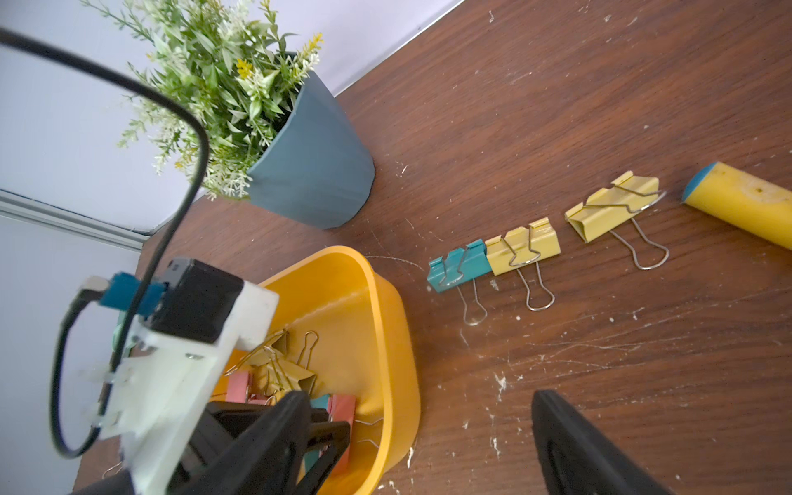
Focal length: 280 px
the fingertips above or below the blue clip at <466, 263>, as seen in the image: below
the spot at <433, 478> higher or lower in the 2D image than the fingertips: lower
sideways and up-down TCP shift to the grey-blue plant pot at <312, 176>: 89 millimetres left, 32 millimetres up
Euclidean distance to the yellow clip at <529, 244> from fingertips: 154 millimetres
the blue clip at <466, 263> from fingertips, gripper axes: 44 millimetres right, 22 millimetres down, 134 millimetres forward
